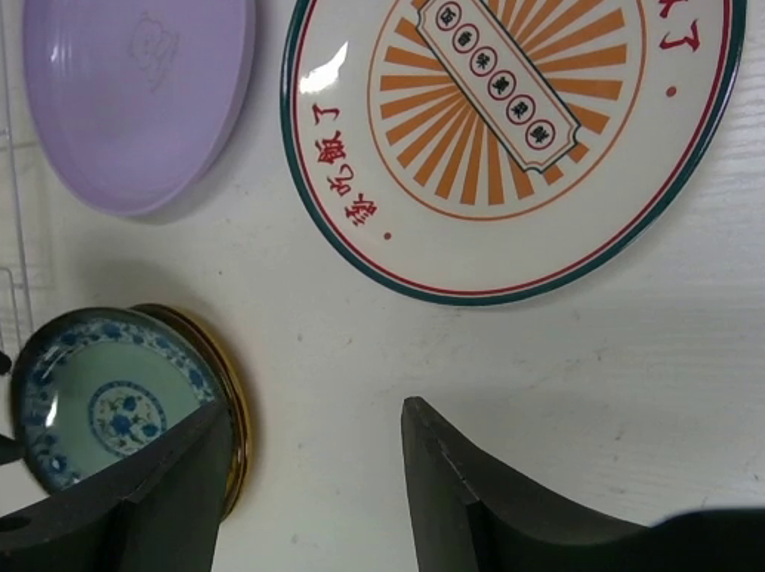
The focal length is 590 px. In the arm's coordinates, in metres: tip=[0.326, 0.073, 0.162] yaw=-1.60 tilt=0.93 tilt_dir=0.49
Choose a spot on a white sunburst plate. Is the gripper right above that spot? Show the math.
White sunburst plate: pixel (489, 130)
Going straight down, the gripper lands at: (494, 349)
Gap right in the image: about 0.003 m
Gap up in the image: about 0.091 m
Image right, in the arm's axes = (cos(yaw), sin(yaw)) = (cos(-1.60), sin(-1.60)) = (-0.029, -1.000)
Image up, in the arm's axes = (-sin(yaw), cos(yaw)) = (1.000, -0.029)
Move = gap right * image right + gap up * image up = 0.003 * (-0.029, -1.000) + 0.091 * (1.000, -0.029) = (0.091, -0.006) m
Goal = tip + move = (0.326, 0.073) + (0.091, -0.006) = (0.417, 0.067) m
Length of the move = sqrt(0.091^2 + (-0.006)^2) = 0.091 m
Lined up (within 0.02 m)? 0.091 >= 0.02, so no
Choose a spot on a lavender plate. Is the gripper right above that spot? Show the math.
Lavender plate: pixel (136, 64)
Going straight down, the gripper lands at: (494, 349)
Gap right in the image: about -0.221 m
Gap up in the image: about 0.166 m
Image right, in the arm's axes = (cos(yaw), sin(yaw)) = (cos(-1.60), sin(-1.60)) = (-0.029, -1.000)
Image up, in the arm's axes = (-sin(yaw), cos(yaw)) = (1.000, -0.029)
Move = gap right * image right + gap up * image up = -0.221 * (-0.029, -1.000) + 0.166 * (1.000, -0.029) = (0.172, 0.216) m
Goal = tip + move = (0.326, 0.073) + (0.172, 0.216) = (0.498, 0.289) m
Length of the move = sqrt(0.172^2 + 0.216^2) = 0.276 m
Lined up (within 0.02 m)? 0.276 >= 0.02, so no
